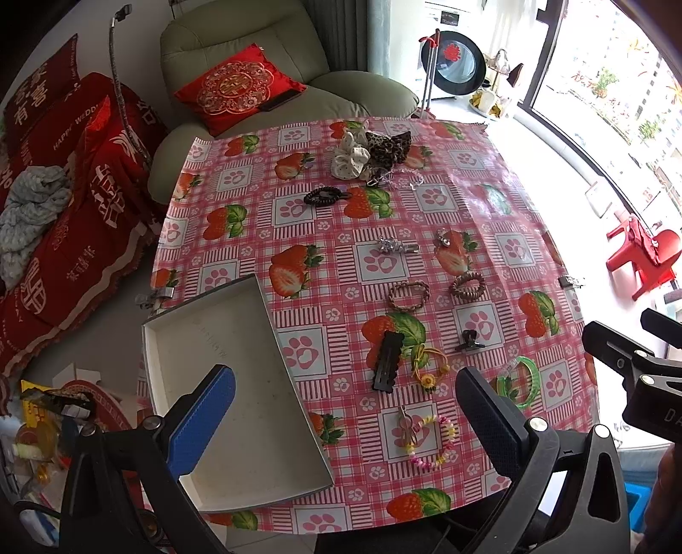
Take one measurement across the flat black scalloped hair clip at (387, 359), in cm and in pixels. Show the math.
Real size ~ 7.9 cm
Endpoints: (381, 392), (393, 331)
Size in pixels = sqrt((393 - 381)**2 + (392 - 331)**2) = 62 px
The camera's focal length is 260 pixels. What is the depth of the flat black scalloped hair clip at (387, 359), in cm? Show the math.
Distance = focal length * real size / size in pixels = 260 * 7.9 / 62 = 33.1 cm
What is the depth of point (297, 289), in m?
0.368
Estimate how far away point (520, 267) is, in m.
0.376
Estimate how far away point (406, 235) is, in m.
0.402
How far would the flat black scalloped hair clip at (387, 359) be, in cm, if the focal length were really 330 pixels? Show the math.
Distance = focal length * real size / size in pixels = 330 * 7.9 / 62 = 42.0 cm
